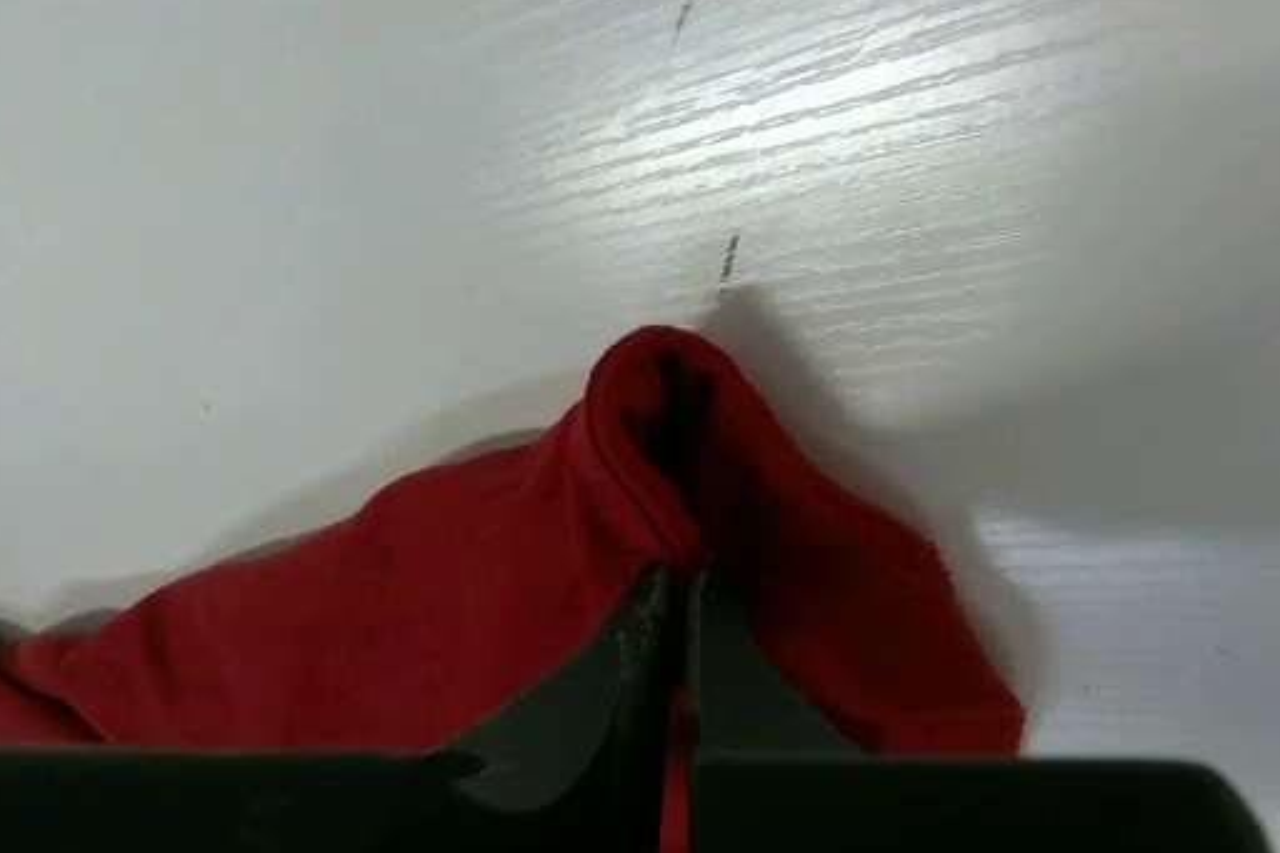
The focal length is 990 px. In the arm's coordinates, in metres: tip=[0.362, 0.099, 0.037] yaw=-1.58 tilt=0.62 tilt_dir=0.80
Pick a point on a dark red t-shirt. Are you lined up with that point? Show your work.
Dark red t-shirt: at (651, 429)
Going straight down, the gripper lands at: (720, 547)
Error right in the image: about -0.012 m
Error up in the image: about 0.019 m
Image right, in the arm's axes = (cos(yaw), sin(yaw)) = (cos(-1.58), sin(-1.58)) = (-0.009, -1.000)
Image up, in the arm's axes = (-sin(yaw), cos(yaw)) = (1.000, -0.009)
Move = error right * image right + error up * image up = -0.012 * (-0.009, -1.000) + 0.019 * (1.000, -0.009) = (0.019, 0.012) m
New position = tip + move = (0.362, 0.099) + (0.019, 0.012) = (0.381, 0.111) m
Length of the move = sqrt(0.019^2 + 0.012^2) = 0.022 m
Lined up (within 0.02 m)? 0.022 >= 0.02, so no
